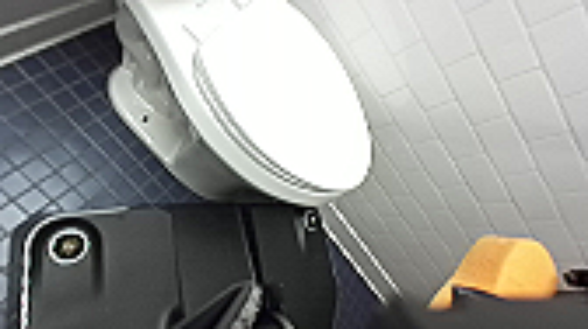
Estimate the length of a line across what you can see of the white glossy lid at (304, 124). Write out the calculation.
Real size ≈ 40.4 cm
Edge pixels: (231, 26), (351, 186)
Size in pixels = √((351 - 231)² + (186 - 26)²) = 200 px
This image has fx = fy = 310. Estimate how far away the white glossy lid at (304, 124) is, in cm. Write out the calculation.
Distance = focal length × real size / size in pixels = 310 × 40.4 / 200 = 62.6 cm
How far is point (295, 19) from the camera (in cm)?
70.7
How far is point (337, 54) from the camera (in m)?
0.796
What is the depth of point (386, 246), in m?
1.100
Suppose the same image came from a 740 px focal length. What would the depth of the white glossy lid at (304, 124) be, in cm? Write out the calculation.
Distance = focal length × real size / size in pixels = 740 × 40.4 / 200 = 149.5 cm
